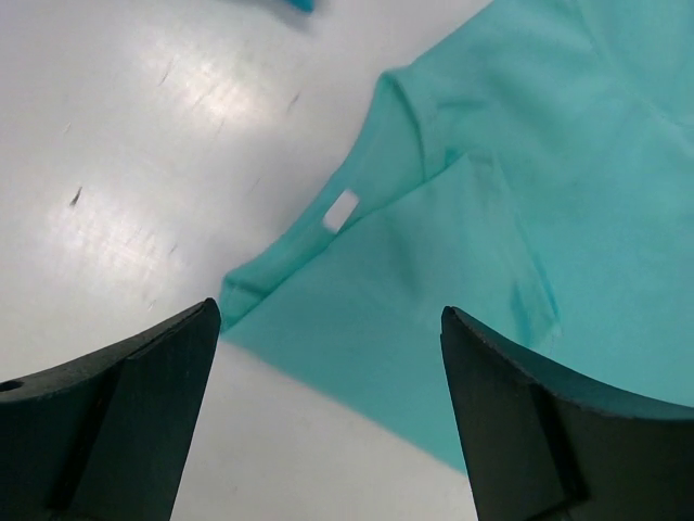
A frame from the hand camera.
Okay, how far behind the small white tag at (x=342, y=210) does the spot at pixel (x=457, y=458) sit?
Approx. 3.1 in
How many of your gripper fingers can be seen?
Two
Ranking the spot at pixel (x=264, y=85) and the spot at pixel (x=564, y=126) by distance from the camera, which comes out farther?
The spot at pixel (x=564, y=126)
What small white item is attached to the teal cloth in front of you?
Tag
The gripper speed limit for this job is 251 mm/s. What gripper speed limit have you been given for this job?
251 mm/s
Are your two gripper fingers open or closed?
Open
